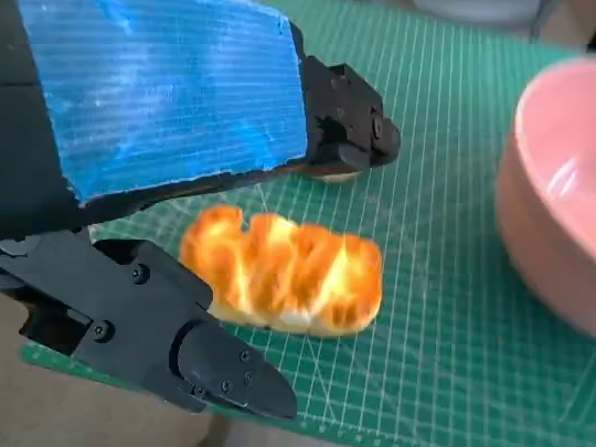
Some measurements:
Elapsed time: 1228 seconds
Q1. Give the 3D distance separating the spot at pixel column 247, row 270 and the oblong bread at pixel column 280, row 269. [centimetres]
A1. 1.6 cm

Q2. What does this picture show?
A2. A black robot gripper with blue tape on it is over a green gridded mat, near a golden-brown loaf of bread and a pink bowl.

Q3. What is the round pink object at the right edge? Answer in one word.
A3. Bowl

Q4. Say the depth of the bowl at pixel column 595, row 193. [centimetres]
A4. 30.6 cm

Q5. Give me the range from the camera to the oblong bread at pixel column 280, row 269. [centimetres]
A5. 20.5 cm

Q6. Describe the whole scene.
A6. A black gripper, partly covered with blue tape, reaches in from the left over a green mat with grid lines. A golden, bumpy piece of bread lies on the mat between the gripper and a pink bowl at the right. Part of another object is hidden behind the upper finger.

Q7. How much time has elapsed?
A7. 1228 seconds

Q8. With the spot at pixel column 524, row 191 as zero, what's the depth of the spot at pixel column 346, row 227 (centimetres)?
A8. 8.8 cm

